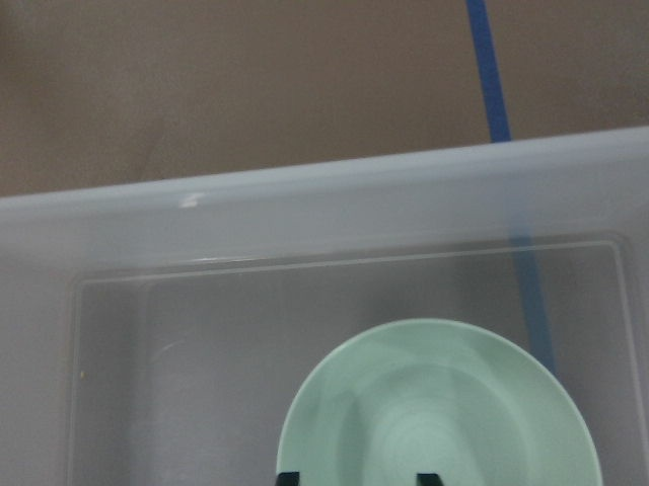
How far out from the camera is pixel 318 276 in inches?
9.37

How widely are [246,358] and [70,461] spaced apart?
0.106 meters

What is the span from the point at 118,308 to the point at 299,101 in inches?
5.74

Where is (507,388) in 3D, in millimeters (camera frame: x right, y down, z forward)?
(81, 63, 209)

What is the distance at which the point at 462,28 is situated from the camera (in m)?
0.244

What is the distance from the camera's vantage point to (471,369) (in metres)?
0.216

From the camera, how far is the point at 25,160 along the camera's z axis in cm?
26.6

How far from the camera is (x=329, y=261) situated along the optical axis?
0.781 ft

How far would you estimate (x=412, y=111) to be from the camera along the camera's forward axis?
0.240 meters

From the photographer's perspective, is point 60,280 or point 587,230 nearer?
point 587,230

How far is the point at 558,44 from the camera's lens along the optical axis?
235 millimetres

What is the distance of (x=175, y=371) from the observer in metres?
0.240

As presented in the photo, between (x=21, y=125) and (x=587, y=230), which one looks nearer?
(x=587, y=230)

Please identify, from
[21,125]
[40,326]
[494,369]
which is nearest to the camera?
[494,369]

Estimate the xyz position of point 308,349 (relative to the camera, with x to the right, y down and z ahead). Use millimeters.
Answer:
(-8, 51, 233)

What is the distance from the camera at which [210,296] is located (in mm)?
244

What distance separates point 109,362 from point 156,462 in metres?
0.056

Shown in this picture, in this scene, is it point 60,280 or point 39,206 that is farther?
point 60,280

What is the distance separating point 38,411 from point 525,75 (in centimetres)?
29.1

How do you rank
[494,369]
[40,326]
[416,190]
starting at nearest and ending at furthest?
[416,190]
[494,369]
[40,326]

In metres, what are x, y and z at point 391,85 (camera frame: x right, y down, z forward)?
(0.035, -0.083, 0.243)

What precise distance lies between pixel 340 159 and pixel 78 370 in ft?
0.576

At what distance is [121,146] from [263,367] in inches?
5.62
